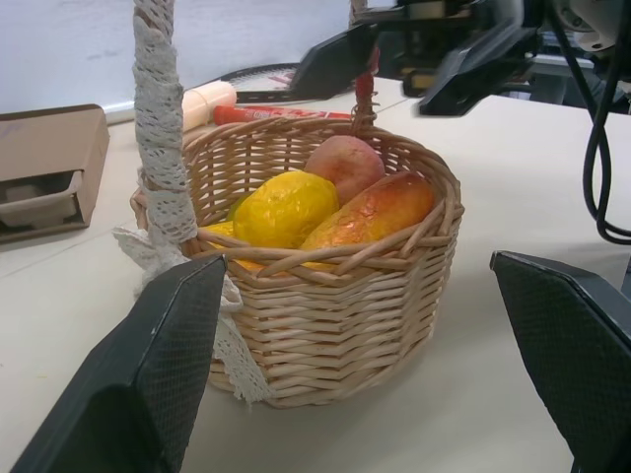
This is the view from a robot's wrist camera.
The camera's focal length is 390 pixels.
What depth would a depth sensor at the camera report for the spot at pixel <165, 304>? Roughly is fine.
about 0.07 metres

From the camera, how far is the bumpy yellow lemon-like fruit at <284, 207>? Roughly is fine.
about 0.21 metres

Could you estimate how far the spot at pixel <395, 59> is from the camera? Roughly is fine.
about 0.21 metres

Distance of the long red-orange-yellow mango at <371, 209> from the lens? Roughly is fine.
about 0.19 metres

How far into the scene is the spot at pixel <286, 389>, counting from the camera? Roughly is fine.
about 0.19 metres

